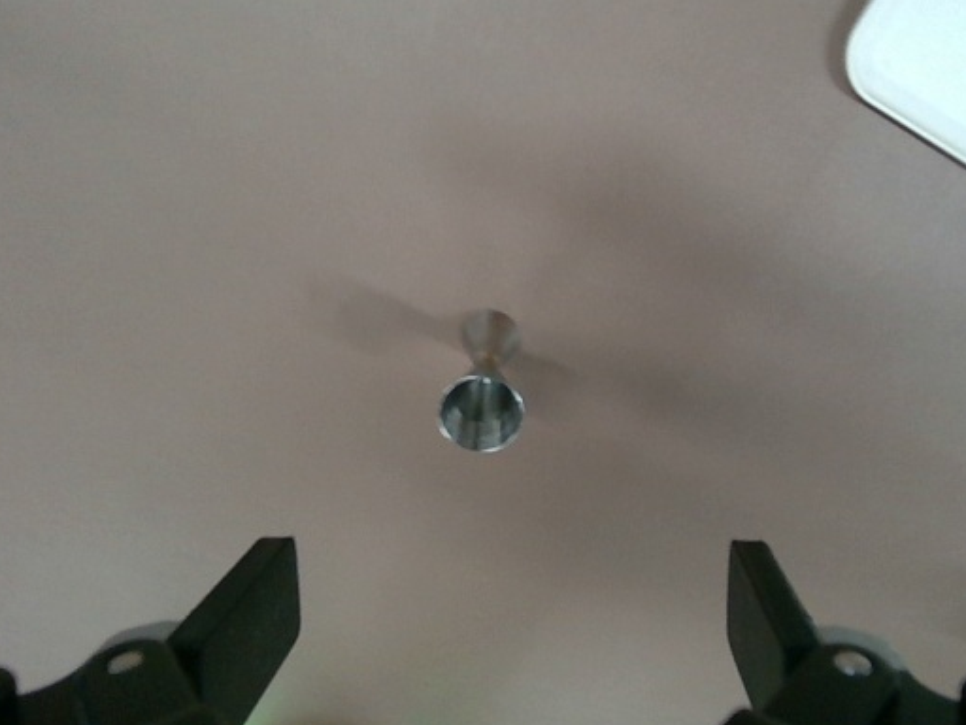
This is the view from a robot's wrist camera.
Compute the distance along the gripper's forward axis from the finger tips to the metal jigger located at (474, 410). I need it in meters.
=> 0.255 m
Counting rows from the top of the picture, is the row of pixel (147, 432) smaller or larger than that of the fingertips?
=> smaller
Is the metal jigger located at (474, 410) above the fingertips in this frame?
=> yes
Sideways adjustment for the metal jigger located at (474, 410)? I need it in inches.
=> left 1.5 in
